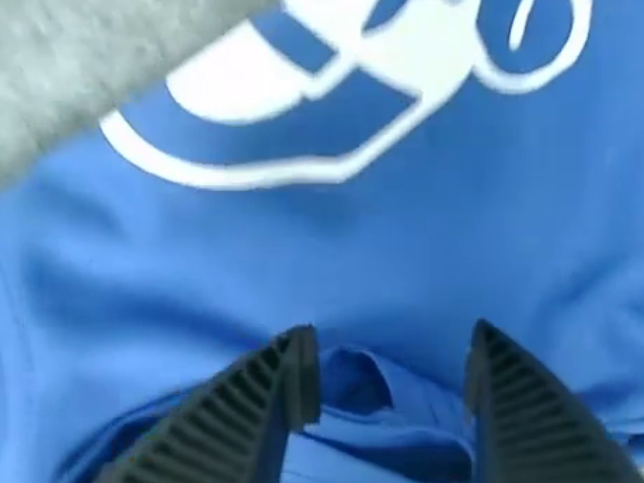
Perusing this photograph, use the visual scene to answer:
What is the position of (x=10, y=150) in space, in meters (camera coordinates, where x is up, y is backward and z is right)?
(0.022, -0.161, -0.076)

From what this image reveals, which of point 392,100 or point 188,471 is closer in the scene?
point 188,471

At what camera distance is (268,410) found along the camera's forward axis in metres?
0.10

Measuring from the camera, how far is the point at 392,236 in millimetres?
148

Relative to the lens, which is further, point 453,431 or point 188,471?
point 453,431

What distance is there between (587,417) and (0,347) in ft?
0.39

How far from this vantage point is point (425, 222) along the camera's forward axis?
0.15m

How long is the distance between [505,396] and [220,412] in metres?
0.05

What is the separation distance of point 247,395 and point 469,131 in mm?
79

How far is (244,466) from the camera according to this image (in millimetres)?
93

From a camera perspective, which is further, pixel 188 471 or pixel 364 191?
pixel 364 191

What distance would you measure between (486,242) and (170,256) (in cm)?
7.3

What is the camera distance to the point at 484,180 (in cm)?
14.7

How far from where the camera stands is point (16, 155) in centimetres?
16.1

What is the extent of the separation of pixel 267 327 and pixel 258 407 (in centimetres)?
4.2

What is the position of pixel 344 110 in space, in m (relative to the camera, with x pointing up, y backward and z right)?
(0.030, -0.143, 0.005)

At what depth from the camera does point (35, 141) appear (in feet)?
0.53

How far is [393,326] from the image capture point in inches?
5.89

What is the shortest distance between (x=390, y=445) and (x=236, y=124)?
0.08 m

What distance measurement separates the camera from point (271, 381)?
113mm

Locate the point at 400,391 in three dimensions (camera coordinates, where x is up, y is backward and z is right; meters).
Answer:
(-0.034, -0.143, 0.018)
